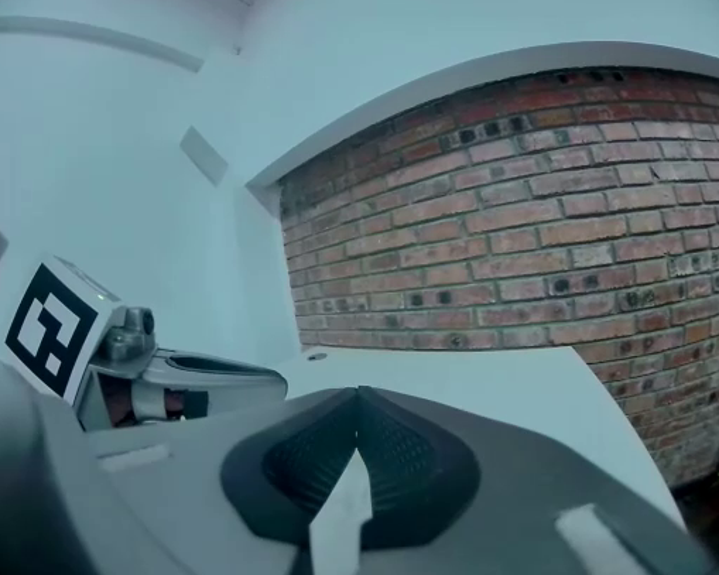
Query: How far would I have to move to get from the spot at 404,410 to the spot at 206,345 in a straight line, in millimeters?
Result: 871mm
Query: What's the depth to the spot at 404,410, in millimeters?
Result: 79mm
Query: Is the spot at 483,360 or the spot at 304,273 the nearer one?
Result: the spot at 483,360
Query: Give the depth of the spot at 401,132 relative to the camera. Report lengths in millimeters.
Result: 548mm
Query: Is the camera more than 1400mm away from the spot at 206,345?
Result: no
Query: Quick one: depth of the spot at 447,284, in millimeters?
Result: 540mm
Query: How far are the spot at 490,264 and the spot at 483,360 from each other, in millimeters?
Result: 235mm
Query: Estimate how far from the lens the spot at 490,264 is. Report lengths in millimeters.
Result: 477mm
